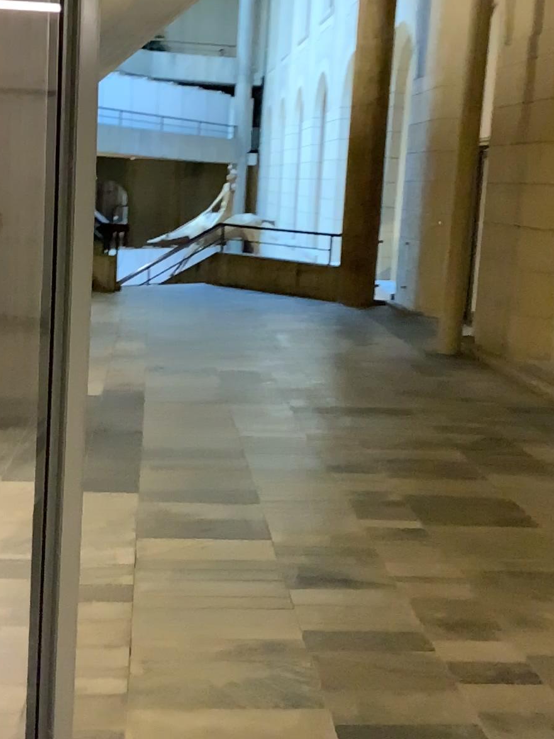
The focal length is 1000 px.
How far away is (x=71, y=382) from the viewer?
1785 millimetres

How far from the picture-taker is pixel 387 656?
3.46 m

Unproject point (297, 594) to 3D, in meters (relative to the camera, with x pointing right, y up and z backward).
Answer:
(0.08, -0.86, -3.91)

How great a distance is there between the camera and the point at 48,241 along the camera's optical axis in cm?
175

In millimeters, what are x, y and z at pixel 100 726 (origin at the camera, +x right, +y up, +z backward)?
(-503, -1012, -2918)

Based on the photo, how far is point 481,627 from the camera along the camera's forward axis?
3725mm

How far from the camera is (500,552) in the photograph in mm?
4482

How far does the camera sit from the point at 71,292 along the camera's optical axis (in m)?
1.75

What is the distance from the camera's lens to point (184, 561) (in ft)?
13.7

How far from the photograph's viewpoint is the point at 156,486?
503 cm

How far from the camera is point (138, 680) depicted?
10.5 feet

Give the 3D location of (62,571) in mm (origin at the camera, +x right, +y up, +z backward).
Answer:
(-392, -367, -1856)
